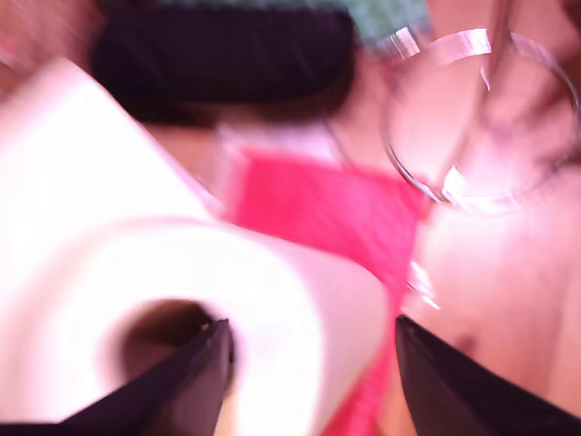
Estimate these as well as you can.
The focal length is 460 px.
Distance of the roll at pixel (268, 318) relative to the point at (432, 151)? Answer in a sentence. In the real scene, the point at (432, 151) and the roll at pixel (268, 318) are separated by 10.2 inches, point to point.
Compute the depth of the roll at pixel (268, 318) in camera coordinates. Answer in a sentence. From the viewpoint of this photo, the roll at pixel (268, 318) is 5.3 inches away.
Length of the straight line joining the point at (118, 409) and the point at (35, 256)? Answer in a sentence. A straight line from the point at (118, 409) to the point at (35, 256) would be 11.5 inches long.
Which of these is closer to the viewer: the point at (190, 421) or the point at (35, 256)? Answer in a sentence. Out of the point at (190, 421) and the point at (35, 256), closest to the camera is the point at (190, 421).
